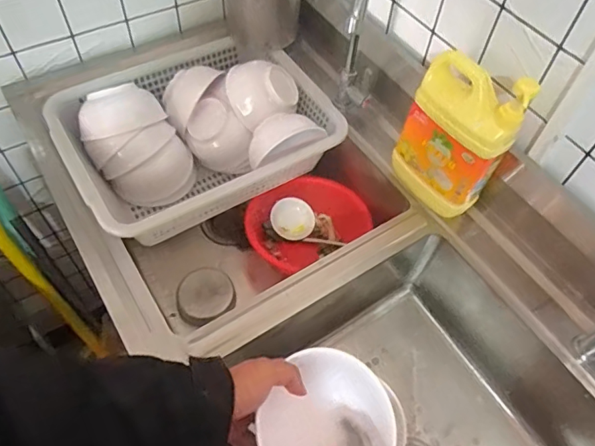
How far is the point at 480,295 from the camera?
771 millimetres

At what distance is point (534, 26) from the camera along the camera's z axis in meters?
0.639

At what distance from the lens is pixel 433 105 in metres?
0.672

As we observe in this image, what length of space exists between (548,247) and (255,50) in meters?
0.653

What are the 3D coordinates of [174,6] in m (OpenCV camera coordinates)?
(-0.240, -0.423, 0.957)

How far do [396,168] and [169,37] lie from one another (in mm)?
551

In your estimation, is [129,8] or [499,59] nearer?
[499,59]

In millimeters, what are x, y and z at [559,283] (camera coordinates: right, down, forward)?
(397, 91, 734)

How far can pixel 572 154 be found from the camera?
0.664 metres

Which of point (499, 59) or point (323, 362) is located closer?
point (323, 362)

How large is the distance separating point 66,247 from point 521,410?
1.112 m

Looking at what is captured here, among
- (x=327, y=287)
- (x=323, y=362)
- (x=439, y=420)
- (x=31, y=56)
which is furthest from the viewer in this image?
(x=31, y=56)

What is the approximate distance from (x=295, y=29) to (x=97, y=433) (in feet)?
2.789

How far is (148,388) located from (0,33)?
705mm

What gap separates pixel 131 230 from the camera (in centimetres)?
71.6

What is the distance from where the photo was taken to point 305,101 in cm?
90.3

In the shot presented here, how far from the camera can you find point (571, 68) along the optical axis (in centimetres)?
61.2

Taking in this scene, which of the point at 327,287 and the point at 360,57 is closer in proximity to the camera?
the point at 327,287

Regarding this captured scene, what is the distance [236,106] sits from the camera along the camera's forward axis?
2.930 ft

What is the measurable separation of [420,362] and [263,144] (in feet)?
1.490

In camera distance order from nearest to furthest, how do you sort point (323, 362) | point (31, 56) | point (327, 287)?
1. point (323, 362)
2. point (327, 287)
3. point (31, 56)

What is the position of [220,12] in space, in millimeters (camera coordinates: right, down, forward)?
(-159, -441, 1018)

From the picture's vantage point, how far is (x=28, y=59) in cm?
88.1
